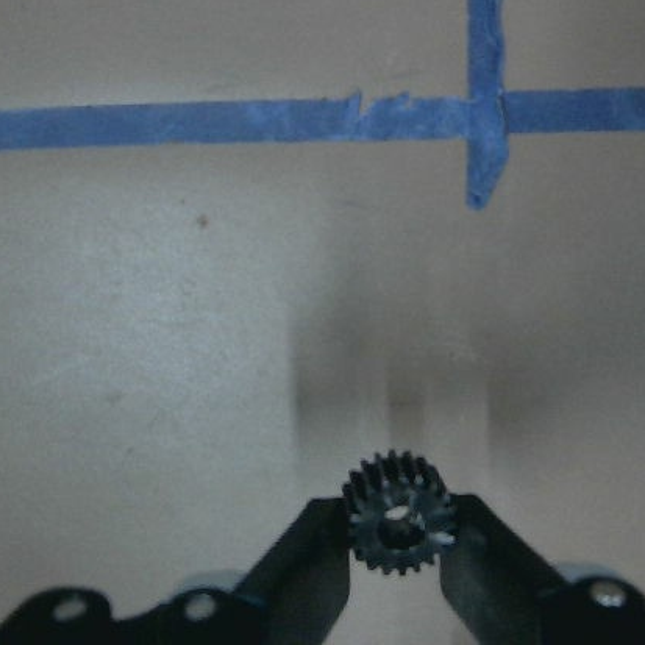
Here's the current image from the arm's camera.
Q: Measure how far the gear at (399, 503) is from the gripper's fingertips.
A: Approx. 2.5 cm.
